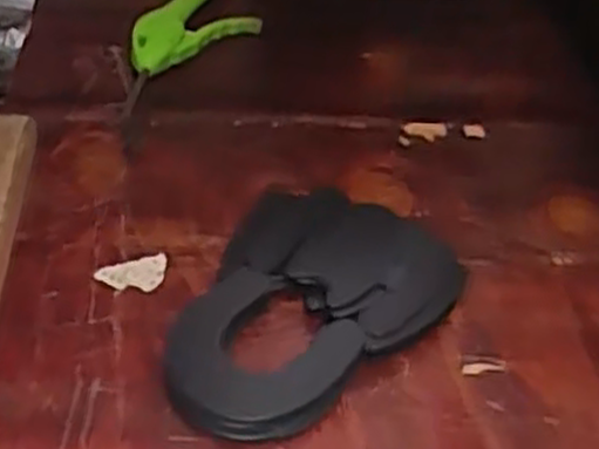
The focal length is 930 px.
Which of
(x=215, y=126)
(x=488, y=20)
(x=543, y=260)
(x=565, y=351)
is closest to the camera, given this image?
(x=565, y=351)

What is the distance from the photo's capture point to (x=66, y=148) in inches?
25.94

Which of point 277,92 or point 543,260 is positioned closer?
point 543,260

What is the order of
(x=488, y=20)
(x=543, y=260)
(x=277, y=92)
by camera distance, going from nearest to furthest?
1. (x=543, y=260)
2. (x=277, y=92)
3. (x=488, y=20)

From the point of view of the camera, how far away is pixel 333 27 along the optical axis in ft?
2.718

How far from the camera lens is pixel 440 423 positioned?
51.9 centimetres

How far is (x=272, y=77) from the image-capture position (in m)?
0.782

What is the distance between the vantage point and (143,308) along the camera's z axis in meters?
0.560

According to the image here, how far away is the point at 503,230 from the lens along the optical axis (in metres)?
0.642

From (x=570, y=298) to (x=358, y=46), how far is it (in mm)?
318

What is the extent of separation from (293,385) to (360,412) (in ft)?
0.159

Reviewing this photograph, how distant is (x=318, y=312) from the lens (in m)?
0.564

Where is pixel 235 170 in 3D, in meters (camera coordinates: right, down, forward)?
(-0.046, -0.037, 0.657)

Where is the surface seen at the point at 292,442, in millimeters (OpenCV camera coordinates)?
(-4, 118, 501)

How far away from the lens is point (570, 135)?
73.7cm

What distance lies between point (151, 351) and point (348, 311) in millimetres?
117

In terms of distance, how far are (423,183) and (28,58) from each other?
0.348 metres

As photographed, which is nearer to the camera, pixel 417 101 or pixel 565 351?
pixel 565 351

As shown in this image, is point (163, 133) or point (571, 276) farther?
point (163, 133)

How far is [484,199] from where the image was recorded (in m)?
0.675

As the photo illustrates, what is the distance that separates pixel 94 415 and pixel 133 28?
13.72 inches

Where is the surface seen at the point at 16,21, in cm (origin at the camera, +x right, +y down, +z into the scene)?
(-24.6, -17.6, 80.3)

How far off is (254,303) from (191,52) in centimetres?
26.5
